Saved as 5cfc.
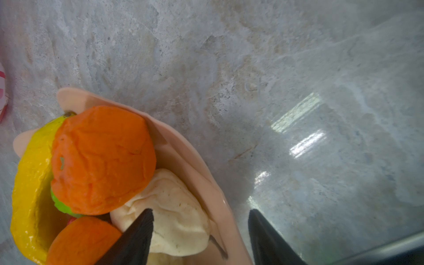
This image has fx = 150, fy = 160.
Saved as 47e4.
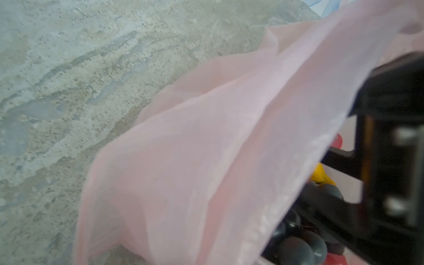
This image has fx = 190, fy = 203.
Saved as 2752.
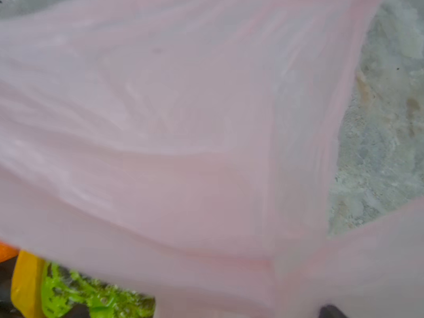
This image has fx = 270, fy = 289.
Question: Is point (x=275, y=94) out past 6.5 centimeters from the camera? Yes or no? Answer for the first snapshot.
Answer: yes

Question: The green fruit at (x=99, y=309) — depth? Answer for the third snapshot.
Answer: The depth is 14.1 centimeters.

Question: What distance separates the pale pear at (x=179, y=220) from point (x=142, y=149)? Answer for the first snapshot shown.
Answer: My estimate is 5.9 centimeters.

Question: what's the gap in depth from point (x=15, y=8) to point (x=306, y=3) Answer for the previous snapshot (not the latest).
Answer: My estimate is 32.8 centimeters.

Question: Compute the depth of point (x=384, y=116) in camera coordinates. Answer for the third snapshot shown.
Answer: Its depth is about 22.3 centimeters.

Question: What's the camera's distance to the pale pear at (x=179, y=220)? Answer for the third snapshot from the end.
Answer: Looks like 11.5 centimeters.

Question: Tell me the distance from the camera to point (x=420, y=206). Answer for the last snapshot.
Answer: It's about 21.4 centimeters away.

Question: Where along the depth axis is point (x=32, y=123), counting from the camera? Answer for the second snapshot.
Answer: 11.3 centimeters from the camera.

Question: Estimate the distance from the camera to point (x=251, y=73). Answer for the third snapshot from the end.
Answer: Approximately 12.8 centimeters.

